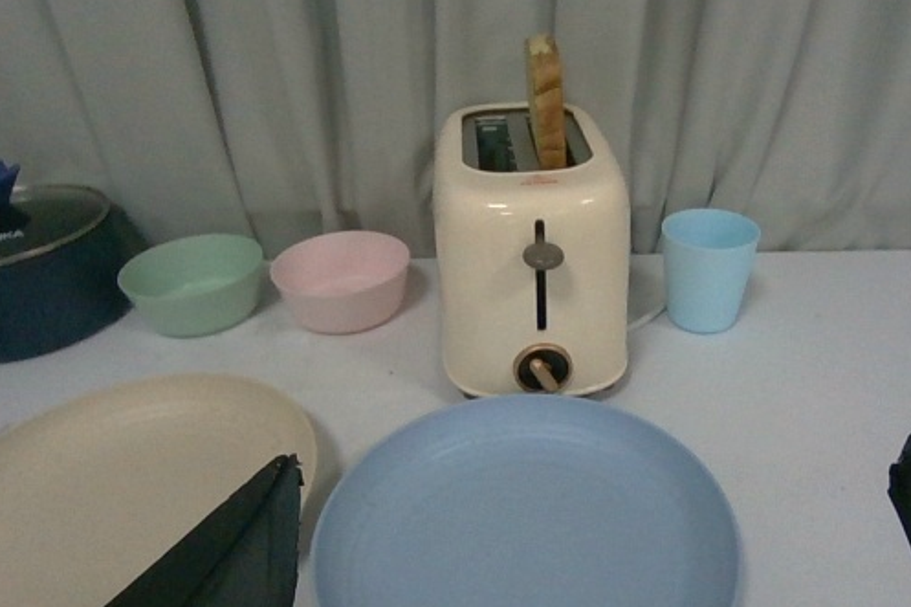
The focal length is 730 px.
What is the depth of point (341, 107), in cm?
64.0
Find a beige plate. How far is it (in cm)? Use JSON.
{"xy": [96, 519], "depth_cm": 43.4}
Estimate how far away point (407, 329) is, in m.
0.619
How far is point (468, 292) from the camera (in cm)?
47.4
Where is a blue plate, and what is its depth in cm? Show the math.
Pixel: (526, 563)
Edge pixels: (314, 562), (739, 562)
Span in pixels = 739 - 314 = 425 px
Physical span ≈ 22.3 cm
Depth = focal length · physical span / span in pixels = 730 · 22.3 / 425 = 38.3 cm
